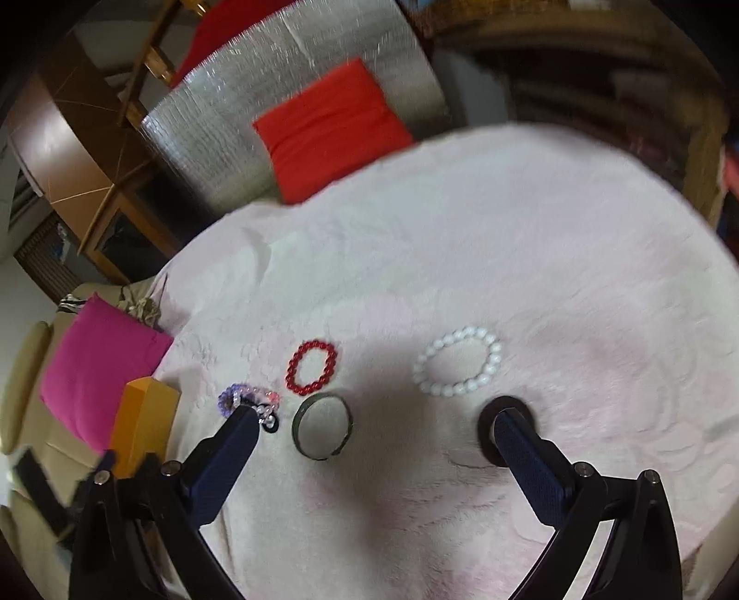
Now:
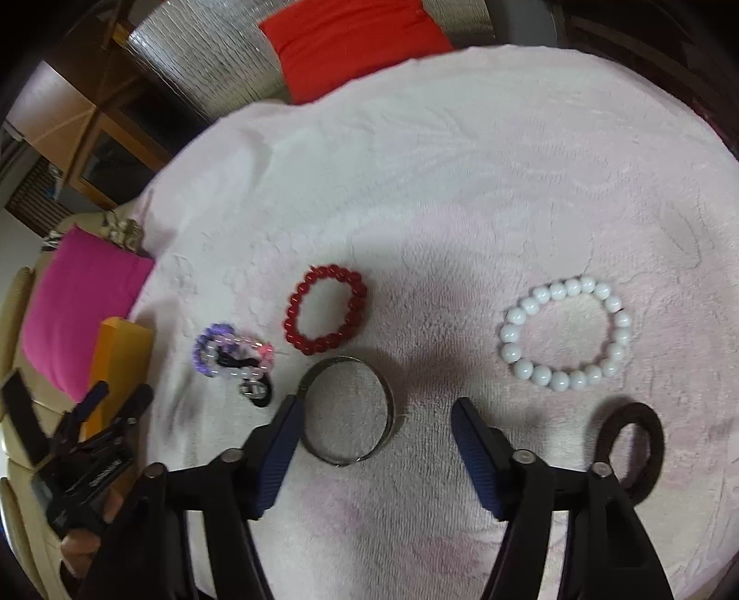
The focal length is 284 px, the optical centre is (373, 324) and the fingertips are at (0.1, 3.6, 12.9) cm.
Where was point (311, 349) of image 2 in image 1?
[304, 392]
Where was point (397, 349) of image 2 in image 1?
[355, 386]
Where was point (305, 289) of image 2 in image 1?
[299, 356]
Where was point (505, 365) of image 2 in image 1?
[415, 387]
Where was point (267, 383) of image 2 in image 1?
[275, 417]
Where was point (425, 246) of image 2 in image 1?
[371, 323]
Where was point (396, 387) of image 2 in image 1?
[354, 409]
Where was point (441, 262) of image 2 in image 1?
[380, 331]
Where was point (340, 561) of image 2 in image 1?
[322, 529]
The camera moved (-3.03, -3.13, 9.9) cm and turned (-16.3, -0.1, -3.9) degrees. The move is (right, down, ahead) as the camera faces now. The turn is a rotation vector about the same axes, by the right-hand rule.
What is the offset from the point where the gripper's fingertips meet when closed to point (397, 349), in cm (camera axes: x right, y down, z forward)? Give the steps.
In image 1: (355, 386)
Lens distortion: small
Without the rotation = (355, 386) rotated by (16.3, 0.1, 3.9) degrees = (354, 303)
Parallax in y = 303 - 349 = -46 px
Pixels from centre = 303 - 324 = -21 px
Depth = (focal length · move down - pixels from centre · move ahead) / parallax = (284 · (-3.13) - (-21) · 9.9) / (-46) = (-888.92 - (-207.9)) / (-46) = -681.02 / (-46) = 14.8 cm
Right of the camera = (x - centre x) · depth / focal length = (397 - 373) · 14.8 / 284 = 1.3 cm
Down from the camera = (y - centre y) · depth / focal length = (349 - 324) · 14.8 / 284 = 1.3 cm
Offset = (right, down, depth) - fingertips = (1.3, 1.3, 14.8) - (0.1, 3.6, 12.9) = (1.2, -2.3, 1.9) cm
Between the fingers? no
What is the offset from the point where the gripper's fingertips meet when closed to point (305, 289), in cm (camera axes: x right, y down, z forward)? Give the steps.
In image 1: (299, 356)
Lens distortion: too large to triangulate
Depth ≈ 19.3 cm
Right of the camera = (x - centre x) · depth / focal length = (305 - 373) · 19.3 / 284 = -4.6 cm
Down from the camera = (y - centre y) · depth / focal length = (289 - 324) · 19.3 / 284 = -2.4 cm
Offset = (right, down, depth) - fingertips = (-4.6, -2.4, 19.3) - (0.1, 3.6, 12.9) = (-4.7, -6.0, 6.4) cm
Between the fingers? no
